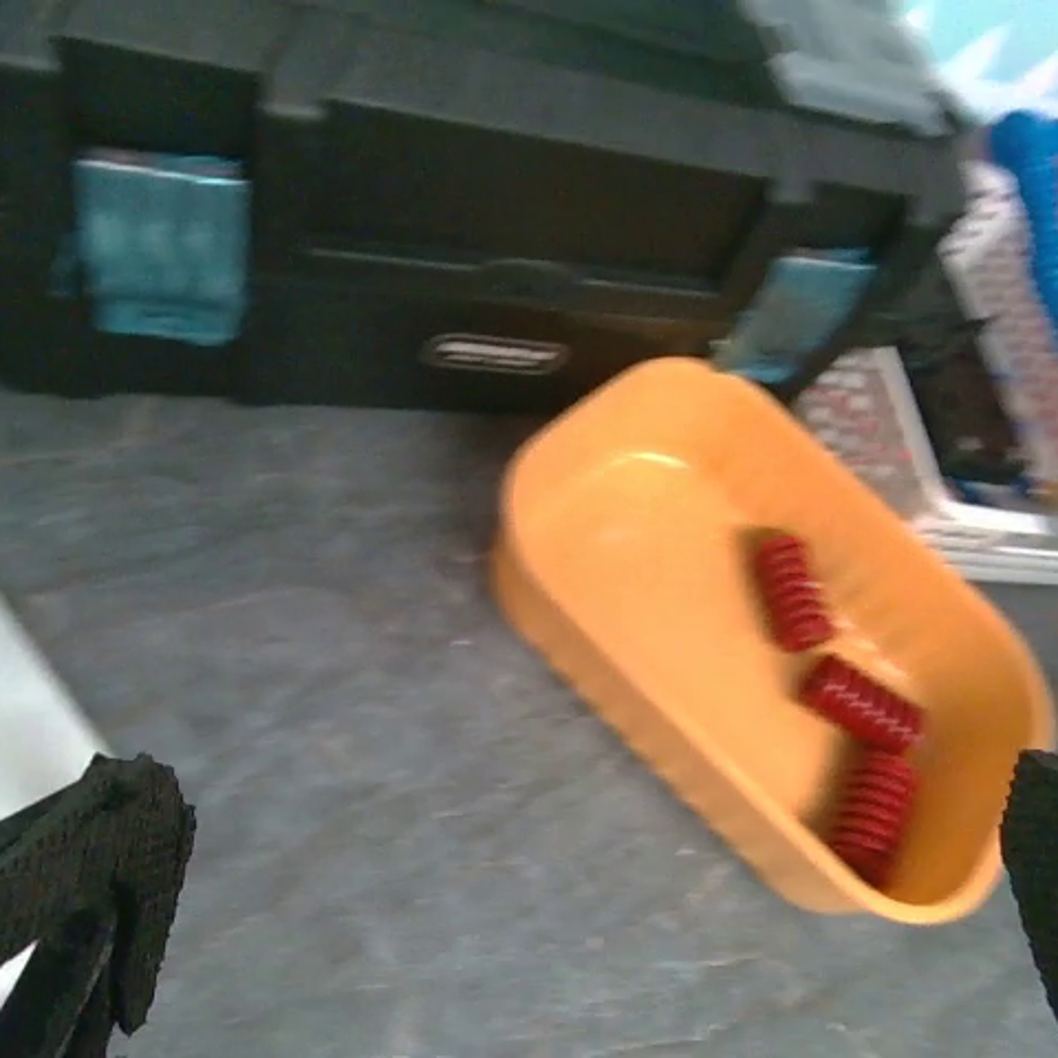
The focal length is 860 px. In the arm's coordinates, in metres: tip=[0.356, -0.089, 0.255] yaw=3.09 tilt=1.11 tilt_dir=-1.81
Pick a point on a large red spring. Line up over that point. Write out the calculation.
Large red spring: pixel (799, 622)
Spot straight below the gripper: (359, 1049)
Error right in the picture ~ 0.173 m
Error up in the picture ~ 0.178 m
Picture right, in the arm's axes = (cos(yaw), sin(yaw)) = (cos(3.09), sin(3.09)) = (-0.999, 0.052)
Picture up, in the arm's axes = (-sin(yaw), cos(yaw)) = (-0.052, -0.999)
Move = error right * picture right + error up * picture up = 0.173 * (-0.999, 0.052) + 0.178 * (-0.052, -0.999) = (-0.182, -0.169) m
Target = tip + move = (0.356, -0.089) + (-0.182, -0.169) = (0.174, -0.258) m
Length of the move = sqrt((-0.182)**2 + (-0.169)**2) = 0.248 m
Lined up before the move (within 0.02 m)? 0.248 >= 0.02, so no
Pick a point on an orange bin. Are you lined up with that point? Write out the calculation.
Orange bin: pixel (638, 497)
Spot straight below the gripper: (359, 1049)
Error right in the picture ~ 0.098 m
Error up in the picture ~ 0.245 m
Picture right, in the arm's axes = (cos(yaw), sin(yaw)) = (cos(3.09), sin(3.09)) = (-0.999, 0.052)
Picture up, in the arm's axes = (-sin(yaw), cos(yaw)) = (-0.052, -0.999)
Move = error right * picture right + error up * picture up = 0.098 * (-0.999, 0.052) + 0.245 * (-0.052, -0.999) = (-0.111, -0.240) m
Target = tip + move = (0.356, -0.089) + (-0.111, -0.240) = (0.245, -0.329) m
Length of the move = sqrt((-0.111)**2 + (-0.240)**2) = 0.264 m
Lined up (within 0.02 m)? 0.264 >= 0.02, so no
